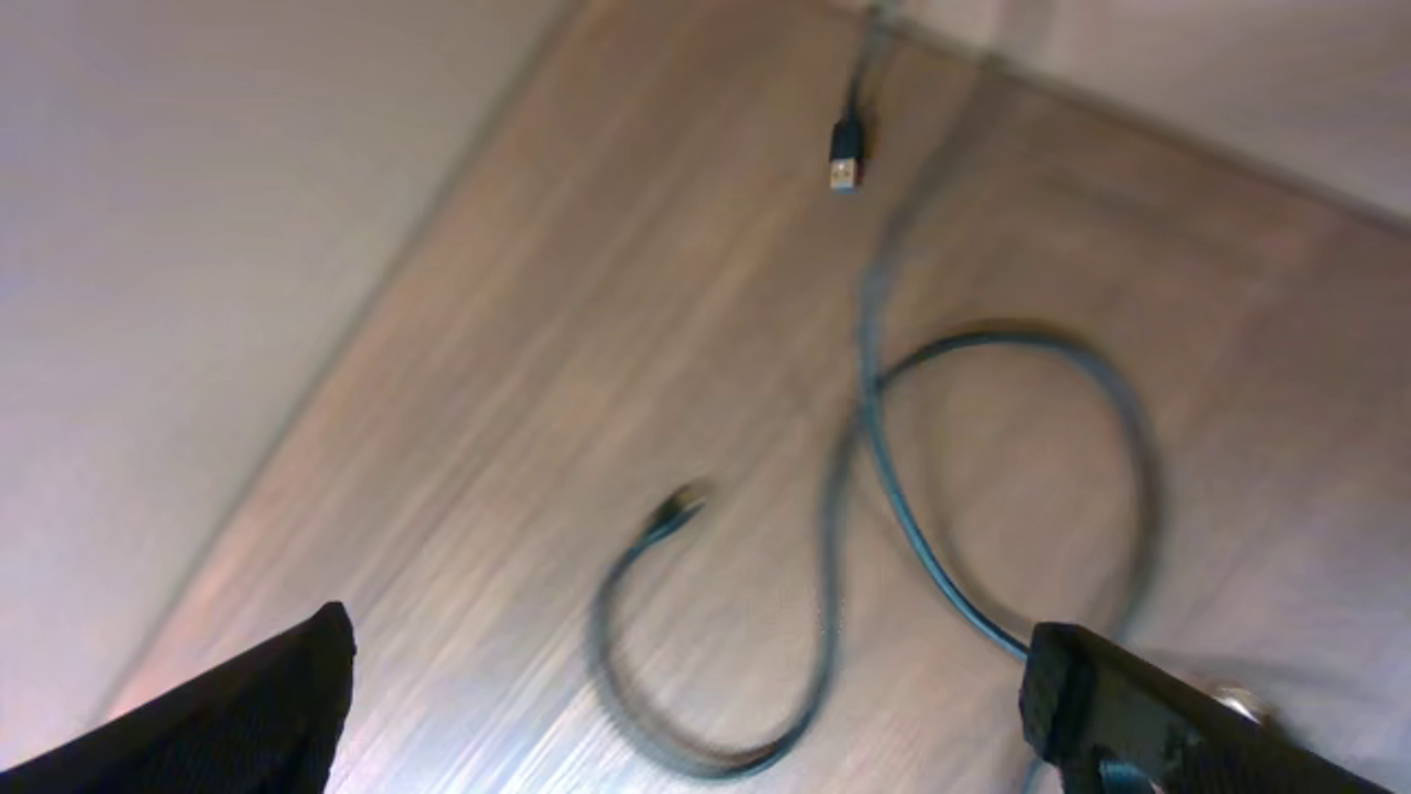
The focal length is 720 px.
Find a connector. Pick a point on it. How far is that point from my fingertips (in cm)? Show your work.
Where the fingertips would meet: at (696, 658), depth ≈ 9.5 cm
Connector: at (849, 131), depth ≈ 34.2 cm
Ahead = object depth - fingertip depth = 34.2 - 9.5 = 24.7 cm
Right of the fingertips ≈ 7.3 cm
Down from the fingertips ≈ -16.2 cm
Distance = √(ahead² + right² + down²) = √(24.7² + 7.3² + (-16.2)²) = 30.4 cm
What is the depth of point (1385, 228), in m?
0.264
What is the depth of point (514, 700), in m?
0.353
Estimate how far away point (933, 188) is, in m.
0.326
